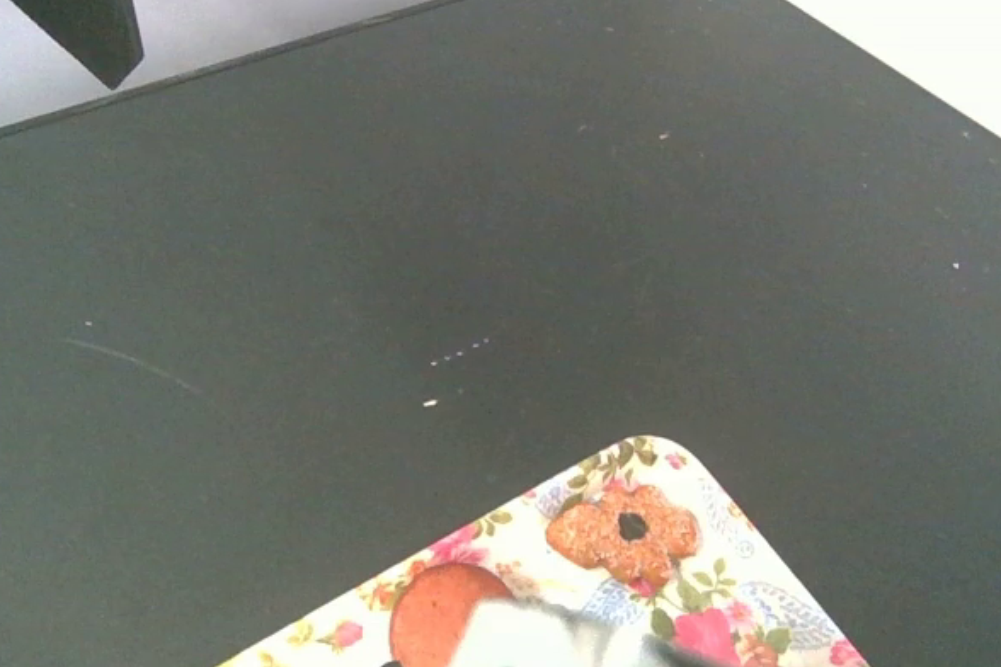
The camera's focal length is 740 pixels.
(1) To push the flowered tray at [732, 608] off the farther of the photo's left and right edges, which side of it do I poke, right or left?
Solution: right
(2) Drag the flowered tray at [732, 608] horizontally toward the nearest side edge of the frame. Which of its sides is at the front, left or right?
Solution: right
